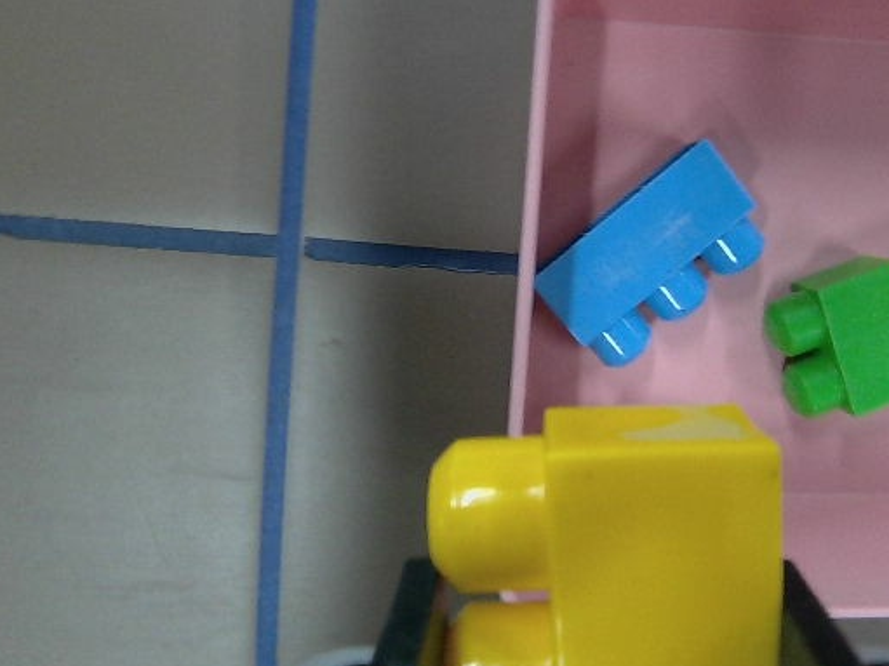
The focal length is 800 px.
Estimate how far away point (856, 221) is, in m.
0.361
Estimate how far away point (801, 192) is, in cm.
35.7
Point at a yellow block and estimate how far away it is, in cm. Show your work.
Location: (639, 512)
Endpoints: (437, 563), (780, 563)
Size in pixels = 780 - 437 = 343 px
True size ≈ 6.0 cm
Distance from the camera = focal length × true size / size in pixels = 800 × 6.0 / 343 = 14.0 cm
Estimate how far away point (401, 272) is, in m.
0.347
